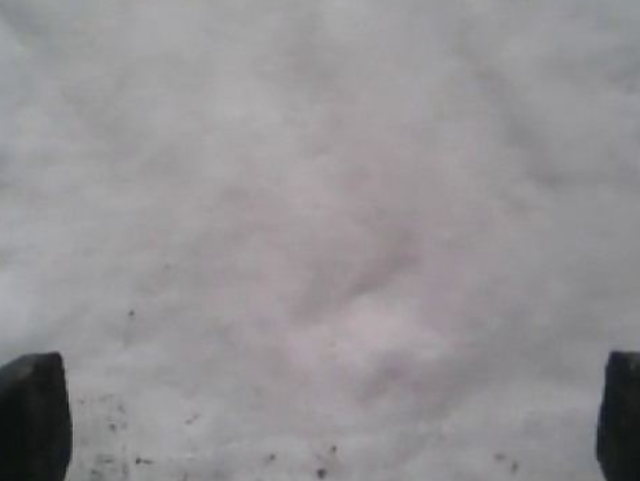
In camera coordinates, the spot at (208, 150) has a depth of 133 mm.
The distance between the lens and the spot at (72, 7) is 127 mm.
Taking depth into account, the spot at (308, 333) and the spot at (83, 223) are 50 mm apart.
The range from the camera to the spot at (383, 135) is 135 mm.
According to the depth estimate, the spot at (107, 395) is 140 mm from the camera.
